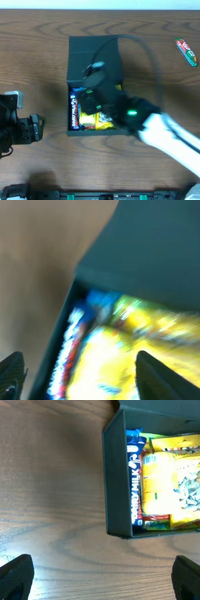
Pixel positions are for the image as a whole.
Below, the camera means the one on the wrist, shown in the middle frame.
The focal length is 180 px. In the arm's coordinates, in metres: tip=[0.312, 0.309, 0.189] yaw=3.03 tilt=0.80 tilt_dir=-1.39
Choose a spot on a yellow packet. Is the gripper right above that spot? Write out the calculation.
Yellow packet: at (163, 350)
Where the gripper would land: (107, 363)
Error right in the image ≈ 0.063 m
Error up in the image ≈ 0.014 m
Image right, in the arm's axes = (cos(yaw), sin(yaw)) = (cos(3.03), sin(3.03)) = (-0.994, 0.111)
Image up, in the arm's axes = (-sin(yaw), cos(yaw)) = (-0.111, -0.994)
Move = error right × image right + error up × image up = 0.063 × (-0.994, 0.111) + 0.014 × (-0.111, -0.994) = (-0.064, -0.007) m
New position = tip + move = (0.312, 0.309) + (-0.064, -0.007) = (0.248, 0.302) m
Length of the move = √((-0.064)² + (-0.007)²) = 0.064 m
Lined up (within 0.02 m)? 0.064 ≥ 0.02, so no
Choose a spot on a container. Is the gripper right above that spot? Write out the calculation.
Container: at (180, 250)
Where the gripper would land: (107, 363)
Error right in the image ≈ 0.113 m
Error up in the image ≈ 0.166 m
Image right, in the arm's axes = (cos(yaw), sin(yaw)) = (cos(3.03), sin(3.03)) = (-0.994, 0.111)
Image up, in the arm's axes = (-sin(yaw), cos(yaw)) = (-0.111, -0.994)
Move = error right × image right + error up × image up = 0.113 × (-0.994, 0.111) + 0.166 × (-0.111, -0.994) = (-0.131, -0.152) m
New position = tip + move = (0.312, 0.309) + (-0.131, -0.152) = (0.181, 0.157) m
Length of the move = √((-0.131)² + (-0.152)²) = 0.201 m
Lined up (within 0.02 m)? 0.201 ≥ 0.02, so no
